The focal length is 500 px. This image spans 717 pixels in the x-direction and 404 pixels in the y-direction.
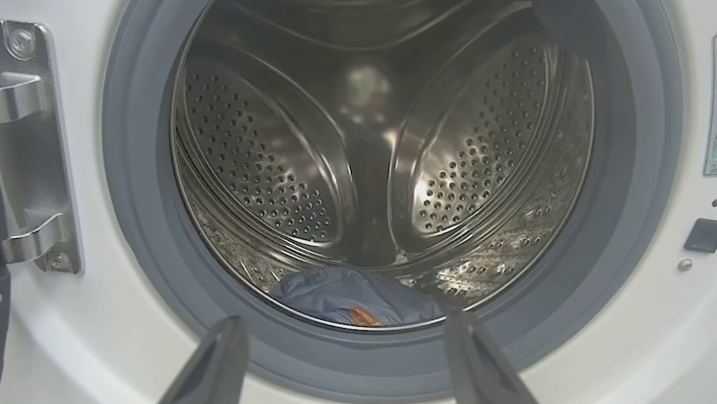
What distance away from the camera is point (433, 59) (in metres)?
0.537

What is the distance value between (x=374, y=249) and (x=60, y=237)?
34.9 centimetres

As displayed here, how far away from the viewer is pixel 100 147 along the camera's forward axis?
0.842 ft

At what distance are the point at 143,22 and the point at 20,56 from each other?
0.059 m

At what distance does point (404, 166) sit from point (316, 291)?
200 mm

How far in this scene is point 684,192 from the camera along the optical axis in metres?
0.285

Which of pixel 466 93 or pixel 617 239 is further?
pixel 466 93

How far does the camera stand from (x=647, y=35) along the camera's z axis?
0.245 metres

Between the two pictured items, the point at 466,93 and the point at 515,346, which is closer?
the point at 515,346

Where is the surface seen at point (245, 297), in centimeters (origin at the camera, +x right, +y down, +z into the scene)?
(-8.1, 6.9, 35.3)

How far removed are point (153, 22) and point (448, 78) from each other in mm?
372

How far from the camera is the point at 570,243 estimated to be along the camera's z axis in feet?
1.084

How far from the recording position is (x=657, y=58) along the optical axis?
25.1 centimetres

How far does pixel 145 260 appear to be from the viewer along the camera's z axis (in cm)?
28.4

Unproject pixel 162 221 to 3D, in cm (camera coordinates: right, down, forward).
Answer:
(-11.0, 1.1, 27.7)

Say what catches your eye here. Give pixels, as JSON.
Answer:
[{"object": "grey ring", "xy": [361, 371]}, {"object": "drum", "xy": [370, 87]}]

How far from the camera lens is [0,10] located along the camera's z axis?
225 mm
